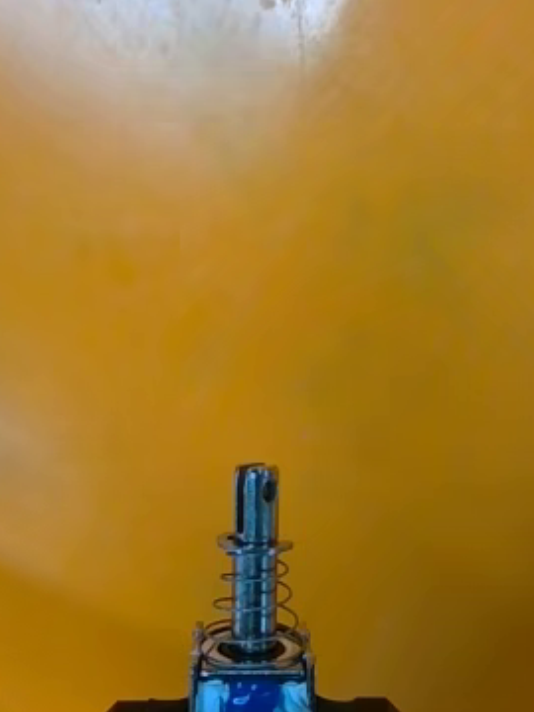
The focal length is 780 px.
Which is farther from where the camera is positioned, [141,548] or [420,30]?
[141,548]

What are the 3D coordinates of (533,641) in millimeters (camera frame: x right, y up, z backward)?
(72, -77, -209)

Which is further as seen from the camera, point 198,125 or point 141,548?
point 141,548

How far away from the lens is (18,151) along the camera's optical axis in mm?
185

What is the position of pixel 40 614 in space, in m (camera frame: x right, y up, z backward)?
(-0.064, -0.073, -0.217)

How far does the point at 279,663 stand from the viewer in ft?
0.311

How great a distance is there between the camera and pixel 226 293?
0.190m

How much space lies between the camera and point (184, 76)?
0.178m

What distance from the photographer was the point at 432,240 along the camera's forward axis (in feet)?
0.602

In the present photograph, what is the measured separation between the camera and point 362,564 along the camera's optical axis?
0.207 meters

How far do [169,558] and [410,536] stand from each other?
0.212 feet

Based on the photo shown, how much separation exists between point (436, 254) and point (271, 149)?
0.150ft

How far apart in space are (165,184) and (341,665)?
13.8cm

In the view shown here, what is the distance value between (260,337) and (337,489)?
4.5 cm

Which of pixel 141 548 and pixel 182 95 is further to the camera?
pixel 141 548

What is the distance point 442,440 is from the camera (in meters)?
0.196

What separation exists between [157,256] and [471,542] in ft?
0.358

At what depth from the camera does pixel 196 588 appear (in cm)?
21.2

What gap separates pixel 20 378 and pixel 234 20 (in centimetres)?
10.2

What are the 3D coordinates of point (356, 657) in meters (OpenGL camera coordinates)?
(0.025, -0.083, -0.214)

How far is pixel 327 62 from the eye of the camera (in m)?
0.175
